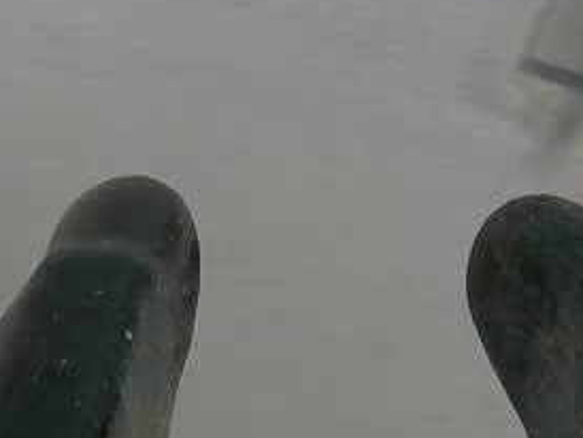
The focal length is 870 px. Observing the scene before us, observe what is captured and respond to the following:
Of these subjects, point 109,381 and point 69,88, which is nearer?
point 109,381

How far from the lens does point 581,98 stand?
34.0 centimetres

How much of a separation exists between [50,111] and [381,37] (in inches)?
5.36

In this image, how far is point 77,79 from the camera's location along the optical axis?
0.342 metres

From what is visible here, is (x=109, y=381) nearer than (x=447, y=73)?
Yes

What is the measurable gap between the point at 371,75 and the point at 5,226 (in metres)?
0.169

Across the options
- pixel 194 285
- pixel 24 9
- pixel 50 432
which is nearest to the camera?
pixel 50 432

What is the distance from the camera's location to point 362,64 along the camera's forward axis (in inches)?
13.23

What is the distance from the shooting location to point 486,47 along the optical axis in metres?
0.331

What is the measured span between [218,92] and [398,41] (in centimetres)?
7.4

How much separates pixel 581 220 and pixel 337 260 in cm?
28.4

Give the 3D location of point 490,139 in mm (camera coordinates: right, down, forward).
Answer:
(80, -32, 349)

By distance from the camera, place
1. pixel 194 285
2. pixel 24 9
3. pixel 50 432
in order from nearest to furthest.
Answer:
pixel 50 432 → pixel 194 285 → pixel 24 9

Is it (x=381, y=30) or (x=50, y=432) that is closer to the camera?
(x=50, y=432)

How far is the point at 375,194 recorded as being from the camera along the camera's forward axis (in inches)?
14.23

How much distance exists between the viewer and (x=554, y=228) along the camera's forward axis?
9.2 centimetres

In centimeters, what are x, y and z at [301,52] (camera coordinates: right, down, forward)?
(0.4, -6.5, 33.4)

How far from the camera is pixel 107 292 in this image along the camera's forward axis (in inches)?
2.83

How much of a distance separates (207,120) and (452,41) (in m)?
0.101

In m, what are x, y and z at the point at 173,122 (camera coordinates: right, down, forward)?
(-0.048, -0.039, 0.349)

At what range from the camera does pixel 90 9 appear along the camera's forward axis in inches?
12.93

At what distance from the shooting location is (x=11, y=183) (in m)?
0.364

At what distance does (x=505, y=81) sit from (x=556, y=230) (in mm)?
258
